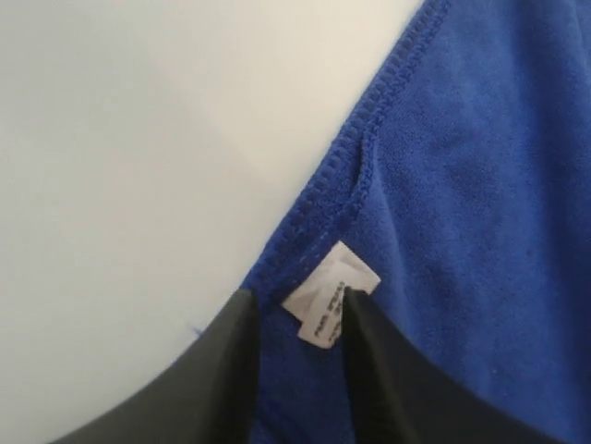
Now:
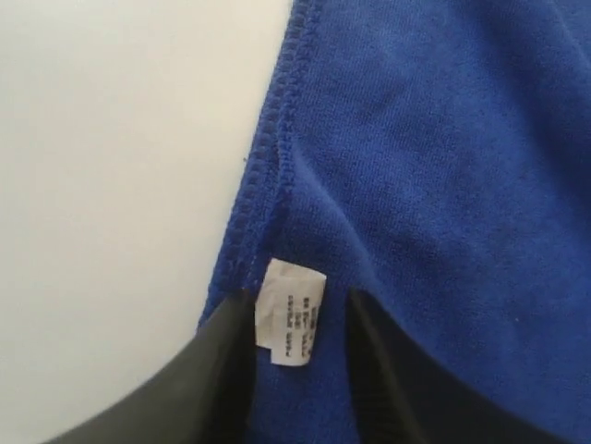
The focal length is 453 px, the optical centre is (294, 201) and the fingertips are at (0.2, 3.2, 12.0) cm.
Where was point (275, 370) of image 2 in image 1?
[299, 344]
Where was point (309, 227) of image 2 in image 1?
[367, 225]
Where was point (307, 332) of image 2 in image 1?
[341, 321]
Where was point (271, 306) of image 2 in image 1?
[320, 284]
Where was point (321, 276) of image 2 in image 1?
[374, 275]
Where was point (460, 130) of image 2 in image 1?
[498, 193]
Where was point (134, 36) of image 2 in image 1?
out of view
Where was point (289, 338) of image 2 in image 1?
[324, 319]
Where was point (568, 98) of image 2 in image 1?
[587, 201]
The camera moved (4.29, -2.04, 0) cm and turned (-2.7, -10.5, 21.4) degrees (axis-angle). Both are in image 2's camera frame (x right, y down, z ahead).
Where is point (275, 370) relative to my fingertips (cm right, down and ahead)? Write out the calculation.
Match in image 1: (299, 344)
Lens distortion: small
Without the rotation = (299, 344) rotated by (2.7, 10.5, -21.4) degrees = (430, 298)
Parallax in x = 430 - 275 = 155 px
Pixels from centre = 430 - 294 = 136 px
Depth = (focal length × move right - pixels from centre × move ahead) / parallax = (453 × 4.29 - 136 × 0) / 155 = (1943.37 - 0) / 155 = 1943.37 / 155 = 12.5 cm
Right of the camera = (x - centre x) × depth / focal length = (275 - 294) × 12.5 / 453 = -0.5 cm
Down from the camera = (y - centre y) × depth / focal length = (370 - 201) × 12.5 / 453 = 4.7 cm
From the fingertips = (right, down, depth) - fingertips = (-0.5, 4.7, 12.5) - (0.2, 3.2, 12.0) = (-0.7, 1.5, 0.5) cm
Would the fingertips close on that exact spot? maybe
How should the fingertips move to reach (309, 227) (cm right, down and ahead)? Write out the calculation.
Match in image 1: (367, 225)
Lens distortion: small
Without the rotation = (367, 225) rotated by (2.7, 10.5, -21.4) degrees = (454, 159)
Parallax in x = 454 - 309 = 145 px
Pixels from centre = 454 - 294 = 160 px
Depth = (focal length × move right - pixels from centre × move ahead) / parallax = (453 × 4.29 - 160 × 0) / 145 = (1943.37 - 0) / 145 = 1943.37 / 145 = 13.4 cm
Right of the camera = (x - centre x) × depth / focal length = (309 - 294) × 13.4 / 453 = 0.4 cm
Down from the camera = (y - centre y) × depth / focal length = (227 - 201) × 13.4 / 453 = 0.8 cm
From the fingertips = (right, down, depth) - fingertips = (0.4, 0.8, 13.4) - (0.2, 3.2, 12.0) = (0.2, -2.4, 1.4) cm
Would the fingertips close on that exact spot? no
